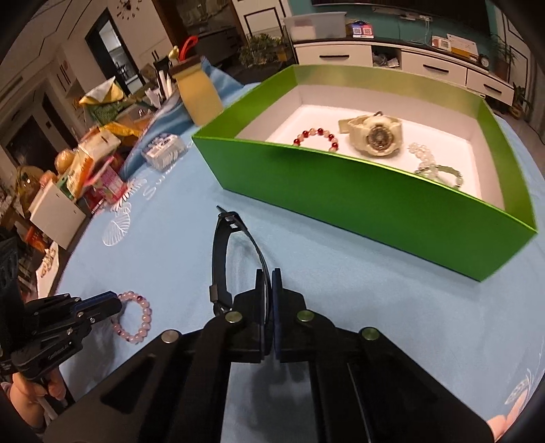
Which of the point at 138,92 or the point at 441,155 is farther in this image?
the point at 138,92

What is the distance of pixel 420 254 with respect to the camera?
4.89 inches

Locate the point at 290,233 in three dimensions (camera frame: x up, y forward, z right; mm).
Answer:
(-10, 173, 17)

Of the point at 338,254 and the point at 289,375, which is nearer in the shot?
the point at 289,375

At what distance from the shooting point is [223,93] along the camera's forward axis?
0.409 m

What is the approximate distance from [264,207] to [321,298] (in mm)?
99

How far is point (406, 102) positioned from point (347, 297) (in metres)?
0.250

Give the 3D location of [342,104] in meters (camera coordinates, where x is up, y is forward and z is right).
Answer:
(0.172, 0.261, 0.107)

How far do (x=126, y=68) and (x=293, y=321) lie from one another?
5.051 meters

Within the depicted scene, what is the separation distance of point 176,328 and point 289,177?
0.494ft

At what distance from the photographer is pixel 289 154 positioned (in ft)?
0.413

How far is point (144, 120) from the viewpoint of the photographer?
14.81 inches

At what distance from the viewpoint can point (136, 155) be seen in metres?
0.326

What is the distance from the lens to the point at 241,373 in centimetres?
11.6

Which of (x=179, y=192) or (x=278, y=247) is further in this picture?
(x=179, y=192)

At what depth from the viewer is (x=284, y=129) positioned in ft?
0.877

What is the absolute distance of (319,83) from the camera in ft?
0.829

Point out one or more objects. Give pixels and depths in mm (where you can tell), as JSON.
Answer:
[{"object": "cream watch", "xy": [375, 134], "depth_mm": 178}, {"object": "green box", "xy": [375, 201], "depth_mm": 114}, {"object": "red bracelet", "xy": [315, 136]}]
